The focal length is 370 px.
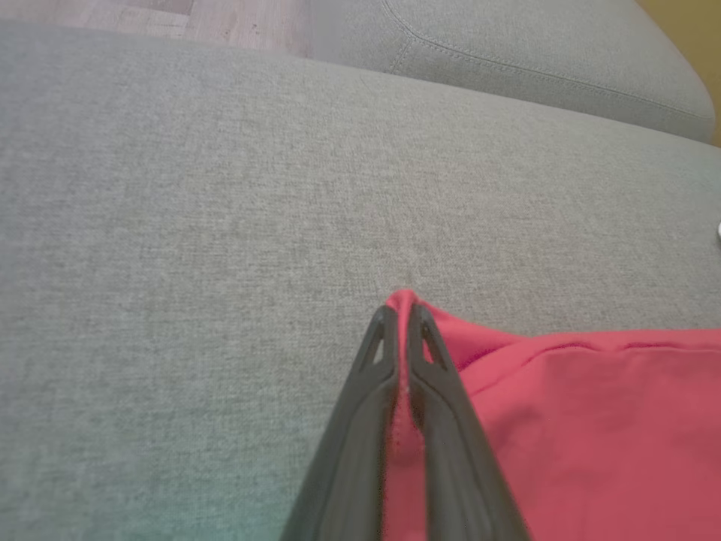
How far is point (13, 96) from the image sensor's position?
0.574 ft

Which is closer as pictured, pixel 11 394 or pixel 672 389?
pixel 11 394

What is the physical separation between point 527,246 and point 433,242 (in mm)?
49

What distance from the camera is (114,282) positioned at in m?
0.132

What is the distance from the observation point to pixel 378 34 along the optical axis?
1.317 ft

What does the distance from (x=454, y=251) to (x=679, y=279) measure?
0.439 ft

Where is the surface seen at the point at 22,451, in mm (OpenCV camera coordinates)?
(-91, 49, 102)

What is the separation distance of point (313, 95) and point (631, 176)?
213 millimetres

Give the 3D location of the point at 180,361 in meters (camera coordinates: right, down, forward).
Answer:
(-0.056, 0.029, 0.121)

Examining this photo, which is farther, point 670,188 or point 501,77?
point 501,77

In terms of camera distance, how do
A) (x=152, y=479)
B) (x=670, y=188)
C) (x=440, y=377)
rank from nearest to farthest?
(x=440, y=377) < (x=152, y=479) < (x=670, y=188)

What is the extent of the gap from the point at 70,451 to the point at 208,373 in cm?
3.9

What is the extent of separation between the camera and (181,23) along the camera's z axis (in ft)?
2.942

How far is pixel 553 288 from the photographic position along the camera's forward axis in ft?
0.527

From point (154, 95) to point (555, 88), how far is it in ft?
1.364

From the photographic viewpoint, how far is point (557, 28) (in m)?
0.429

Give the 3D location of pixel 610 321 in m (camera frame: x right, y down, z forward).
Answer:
(0.114, 0.023, 0.156)

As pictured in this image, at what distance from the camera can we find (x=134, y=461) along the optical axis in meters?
0.104

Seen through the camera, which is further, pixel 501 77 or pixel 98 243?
pixel 501 77

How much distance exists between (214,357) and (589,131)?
291 mm

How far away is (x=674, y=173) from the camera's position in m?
0.251

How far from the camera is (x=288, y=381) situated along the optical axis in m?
0.122

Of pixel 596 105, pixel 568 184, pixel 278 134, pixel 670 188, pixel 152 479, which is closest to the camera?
pixel 152 479
